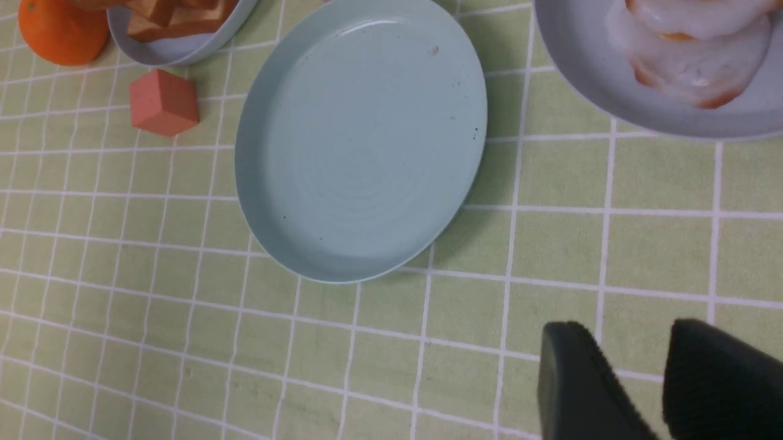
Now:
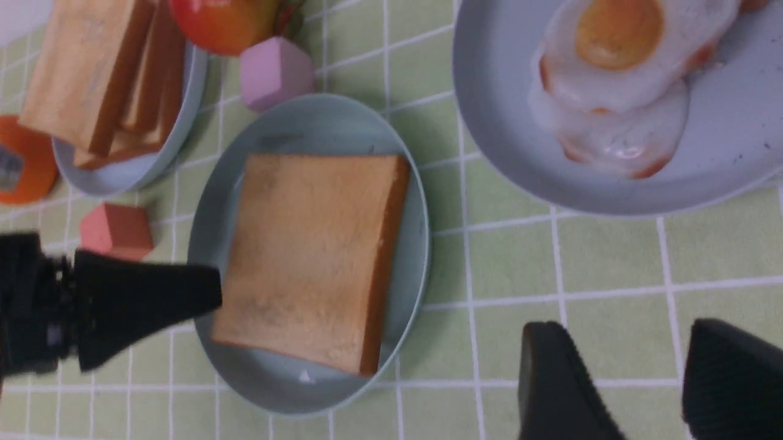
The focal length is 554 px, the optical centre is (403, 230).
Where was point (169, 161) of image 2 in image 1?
[225, 41]
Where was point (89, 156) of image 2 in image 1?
[147, 25]
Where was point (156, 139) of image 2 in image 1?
[216, 17]
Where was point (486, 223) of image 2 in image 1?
[542, 135]
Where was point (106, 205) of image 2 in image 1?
[159, 71]
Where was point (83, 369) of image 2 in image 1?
moved
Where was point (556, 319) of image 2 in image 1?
[598, 232]
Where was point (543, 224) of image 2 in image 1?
[601, 142]
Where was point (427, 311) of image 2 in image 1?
[469, 210]
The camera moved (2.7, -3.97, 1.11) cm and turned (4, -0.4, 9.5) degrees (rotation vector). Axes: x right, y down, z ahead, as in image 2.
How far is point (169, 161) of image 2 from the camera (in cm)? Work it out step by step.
In image 1: (225, 41)
Lens distortion: small
Without the rotation = (225, 41) rotated by (-4, 0.4, -9.5) degrees = (208, 114)
Parallax in y = 114 − 161 = -47 px
Pixels from centre = 114 − 230 = -116 px
Depth = (focal length × move down − pixels from centre × move ahead) ÷ parallax = (554 × (-3.97) − (-116) × 1.11) ÷ (-47) = (-2199.38 − (-128.76)) ÷ (-47) = -2070.62 ÷ (-47) = 44.1 cm
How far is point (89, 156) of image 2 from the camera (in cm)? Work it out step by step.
In image 1: (147, 25)
Lens distortion: small
Without the rotation = (147, 25) rotated by (-4, 0.4, -9.5) degrees = (130, 112)
Parallax in y = 112 − 156 = -44 px
Pixels from centre = 112 − 230 = -118 px
Depth = (focal length × move down − pixels from centre × move ahead) ÷ parallax = (554 × (-3.97) − (-118) × 1.11) ÷ (-44) = (-2199.38 − (-130.98)) ÷ (-44) = -2068.4 ÷ (-44) = 47.0 cm
